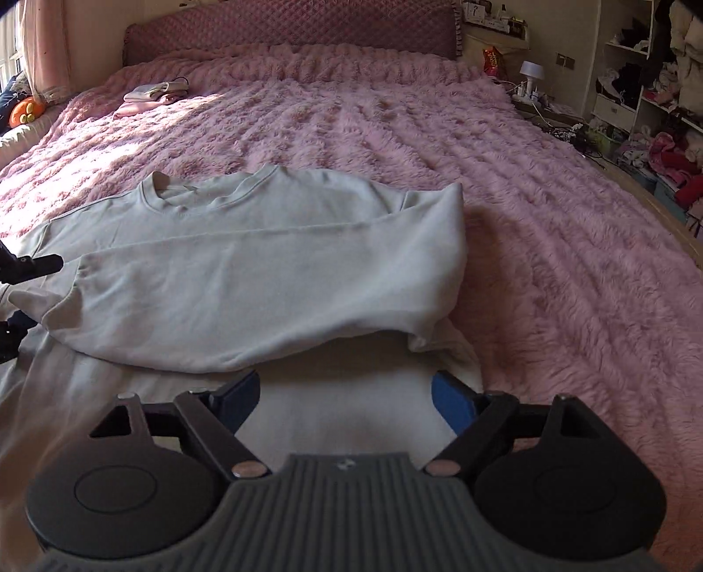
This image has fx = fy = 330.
The spot at (386,359) is how far from the camera (centimetres)? Round it.
20cm
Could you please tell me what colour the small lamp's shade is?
White
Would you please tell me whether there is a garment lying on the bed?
Yes, there is a garment lying on the bed.
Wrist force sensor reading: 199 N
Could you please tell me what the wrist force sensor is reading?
The wrist force sensor is reading 199 N.
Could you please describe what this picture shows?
A pale long-sleeved top lies partly folded on a bed with a fluffy pink cover, with black gripper parts in the foreground and cluttered shelves in the background.
Where along the depth axis is the spot at (476,400), counting from the camera (centimetres)? Round it.
10cm
Work out how far the spot at (570,274) is from the camera's viewpoint. I need it in centimetres. Round it.
27cm
Would the pink bed located at (549,220) be more than 20cm from the camera in this shot? Write 1 for yes and 0 for no.
1
